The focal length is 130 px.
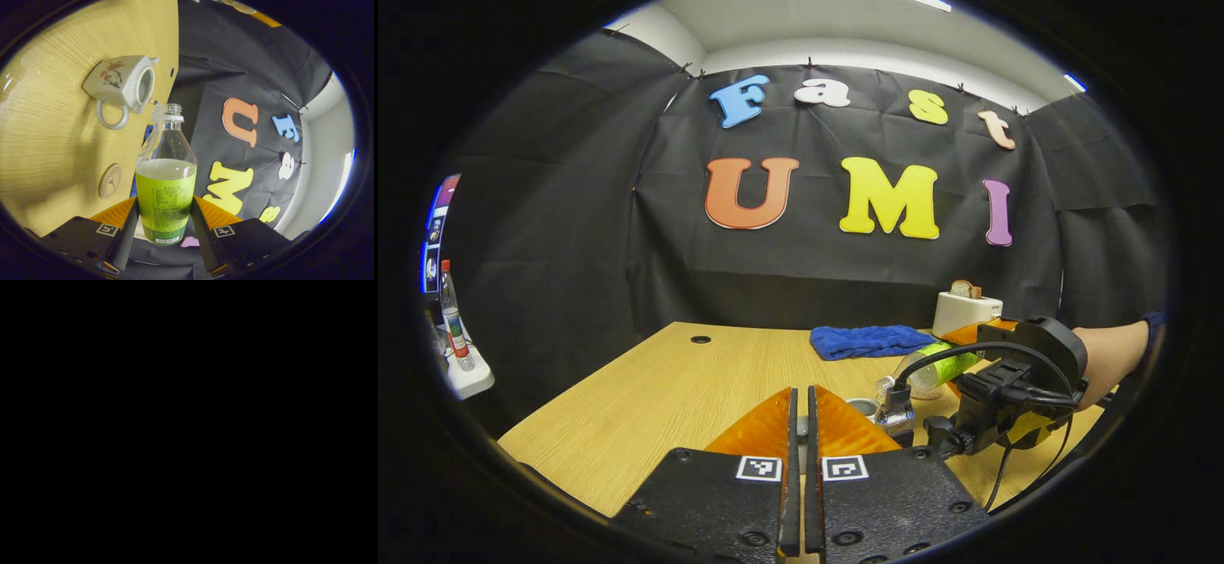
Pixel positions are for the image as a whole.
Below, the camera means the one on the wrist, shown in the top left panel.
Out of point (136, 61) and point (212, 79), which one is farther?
point (212, 79)

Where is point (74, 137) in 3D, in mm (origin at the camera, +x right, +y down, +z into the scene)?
(-144, -6, 113)

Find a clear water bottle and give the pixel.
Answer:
(166,171)

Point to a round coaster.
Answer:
(110, 181)

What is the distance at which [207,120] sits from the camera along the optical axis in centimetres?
71.2

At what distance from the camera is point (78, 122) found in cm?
11.4

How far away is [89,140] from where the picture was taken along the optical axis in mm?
148

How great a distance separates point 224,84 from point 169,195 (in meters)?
0.898

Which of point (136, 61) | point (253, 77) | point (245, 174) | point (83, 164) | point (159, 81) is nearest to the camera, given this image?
point (136, 61)

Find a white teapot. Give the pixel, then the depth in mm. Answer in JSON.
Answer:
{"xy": [119, 83], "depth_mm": 92}

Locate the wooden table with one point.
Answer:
[45, 132]

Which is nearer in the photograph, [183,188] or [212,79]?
[183,188]

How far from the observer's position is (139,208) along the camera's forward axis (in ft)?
0.360

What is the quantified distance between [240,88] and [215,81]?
0.679 feet

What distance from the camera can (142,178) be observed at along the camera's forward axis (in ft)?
0.319

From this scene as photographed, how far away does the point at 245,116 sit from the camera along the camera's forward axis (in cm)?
77.8

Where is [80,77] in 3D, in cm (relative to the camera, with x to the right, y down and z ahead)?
(-11.7, -8.6, 8.6)

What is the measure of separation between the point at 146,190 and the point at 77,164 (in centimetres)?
12.9

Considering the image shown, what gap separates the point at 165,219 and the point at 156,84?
448 mm

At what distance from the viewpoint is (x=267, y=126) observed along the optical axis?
0.822 metres

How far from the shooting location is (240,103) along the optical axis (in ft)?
2.569
